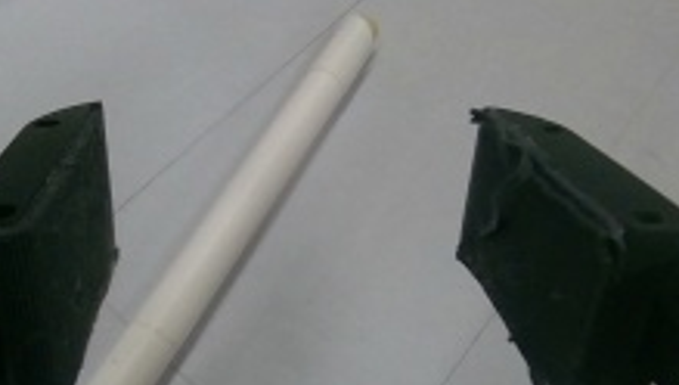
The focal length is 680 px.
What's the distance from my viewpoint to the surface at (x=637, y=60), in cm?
The surface at (x=637, y=60) is at a depth of 23.8 cm.

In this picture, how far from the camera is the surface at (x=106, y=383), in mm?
The surface at (x=106, y=383) appears at a camera distance of 140 mm.

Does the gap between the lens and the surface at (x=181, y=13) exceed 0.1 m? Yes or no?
yes

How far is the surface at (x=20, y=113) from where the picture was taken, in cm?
In this image, the depth of the surface at (x=20, y=113) is roughly 18.3 cm.

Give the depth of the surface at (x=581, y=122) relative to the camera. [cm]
From the viewpoint of this photo, the surface at (x=581, y=122) is 21.9 cm away.

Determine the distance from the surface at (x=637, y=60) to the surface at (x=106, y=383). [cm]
The 3D distance between the surface at (x=637, y=60) and the surface at (x=106, y=383) comes to 19.6 cm.

